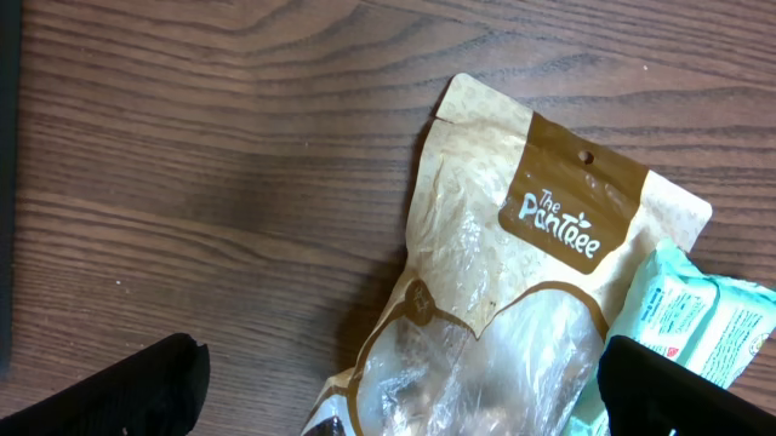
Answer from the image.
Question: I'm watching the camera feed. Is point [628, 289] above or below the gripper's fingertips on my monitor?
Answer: Above.

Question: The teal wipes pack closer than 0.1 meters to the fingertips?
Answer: Nope.

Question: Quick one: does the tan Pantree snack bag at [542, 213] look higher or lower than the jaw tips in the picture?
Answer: Higher.

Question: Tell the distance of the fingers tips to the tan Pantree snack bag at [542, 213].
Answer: 0.119 meters.

